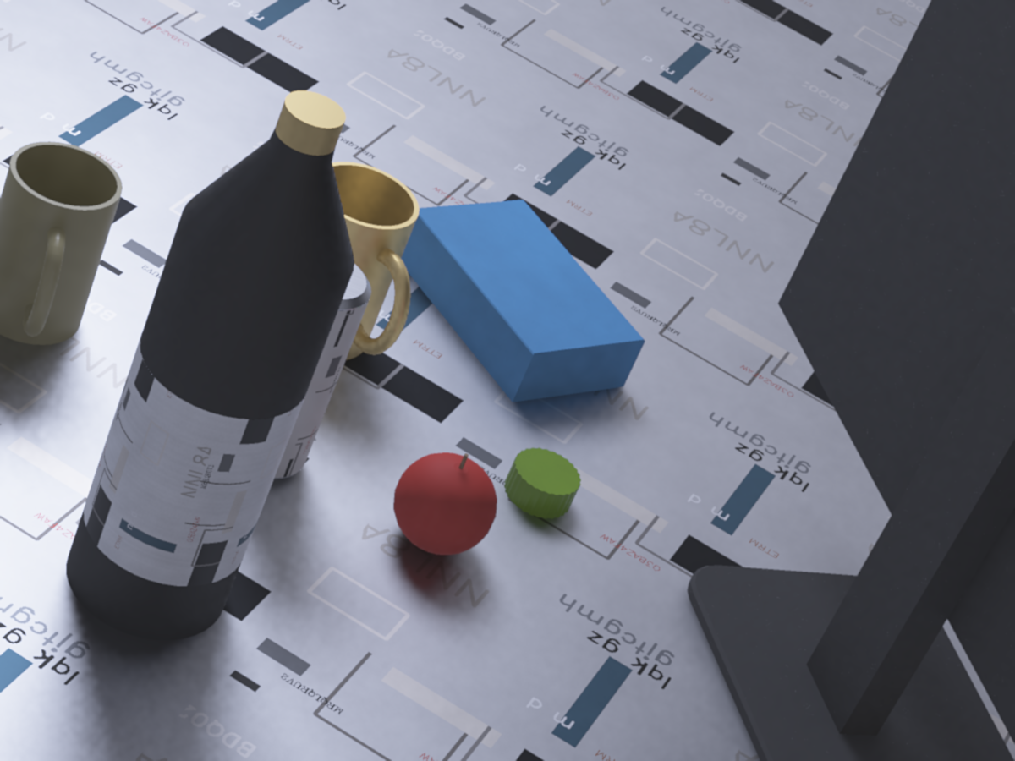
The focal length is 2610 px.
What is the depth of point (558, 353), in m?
1.636
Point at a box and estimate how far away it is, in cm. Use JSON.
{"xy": [520, 300], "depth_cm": 166.5}
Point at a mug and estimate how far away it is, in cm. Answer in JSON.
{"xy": [52, 238], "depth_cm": 146.4}
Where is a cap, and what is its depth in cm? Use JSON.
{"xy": [542, 483], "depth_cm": 155.8}
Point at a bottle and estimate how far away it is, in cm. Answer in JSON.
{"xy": [216, 383], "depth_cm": 126.8}
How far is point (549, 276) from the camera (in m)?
1.699
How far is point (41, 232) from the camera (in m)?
1.479
